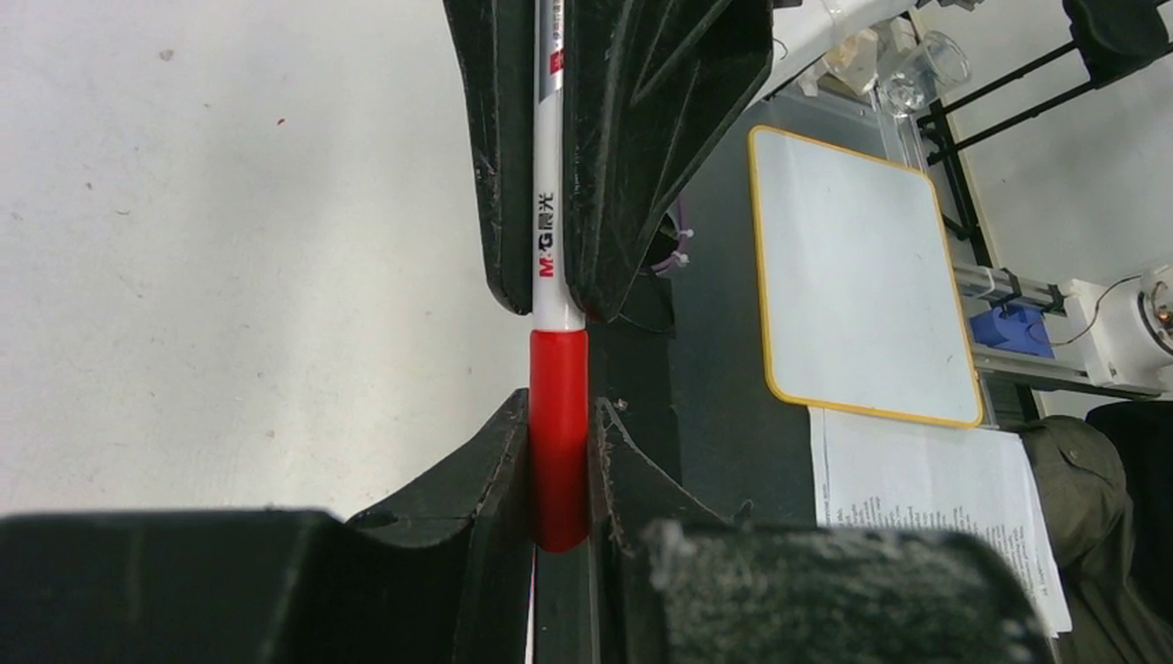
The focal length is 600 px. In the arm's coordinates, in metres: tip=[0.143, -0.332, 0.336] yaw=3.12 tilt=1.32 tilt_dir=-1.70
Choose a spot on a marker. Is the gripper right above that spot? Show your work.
Marker: at (559, 401)
Where the gripper would land: (396, 530)
Gap right in the image ≈ -0.013 m (measured in the arm's xy plane; from this camera angle, the point appears right of the landing spot)
Gap up in the image ≈ -0.010 m (measured in the arm's xy plane; from this camera angle, the point appears above the landing spot)
Image right, in the arm's axes = (cos(yaw), sin(yaw)) = (cos(3.12), sin(3.12)) = (-1.000, 0.022)
Image up, in the arm's axes = (-sin(yaw), cos(yaw)) = (-0.022, -1.000)
Move = gap right × image right + gap up × image up = -0.013 × (-1.000, 0.022) + (-0.010) × (-0.022, -1.000) = (0.013, 0.010) m
Target = tip + move = (0.143, -0.332) + (0.013, 0.010) = (0.156, -0.322) m
Length of the move = √(0.013² + 0.010²) = 0.016 m
Lined up (within 0.02 m)? 0.016 < 0.02, so yes
